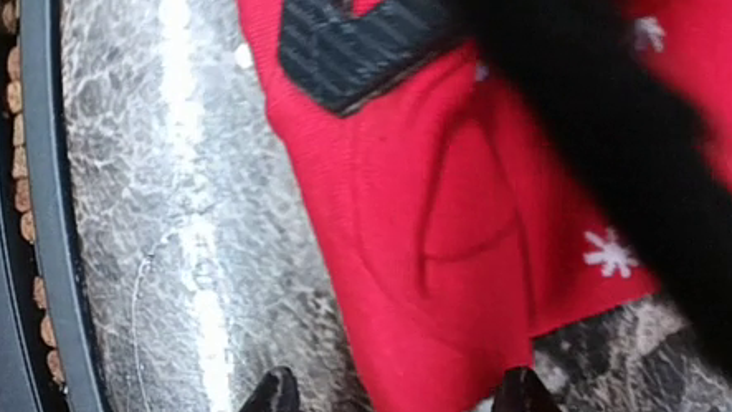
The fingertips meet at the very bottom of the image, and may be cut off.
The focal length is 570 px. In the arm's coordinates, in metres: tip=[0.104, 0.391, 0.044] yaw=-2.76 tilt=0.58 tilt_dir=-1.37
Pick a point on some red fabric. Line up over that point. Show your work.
Red fabric: pixel (463, 244)
Spot straight below the gripper: (394, 380)
Gap right in the picture ≈ 0.011 m
Gap up in the picture ≈ 0.022 m
Picture right, in the arm's axes = (cos(yaw), sin(yaw)) = (cos(-2.76), sin(-2.76)) = (-0.928, -0.372)
Picture up, in the arm's axes = (-sin(yaw), cos(yaw)) = (0.372, -0.928)
Move = gap right * picture right + gap up * picture up = 0.011 * (-0.928, -0.372) + 0.022 * (0.372, -0.928) = (-0.002, -0.025) m
New position = tip + move = (0.104, 0.391) + (-0.002, -0.025) = (0.102, 0.366) m
Length of the move = sqrt((-0.002)^2 + (-0.025)^2) = 0.025 m
Lined up already (within 0.02 m)? 0.025 >= 0.02, so no
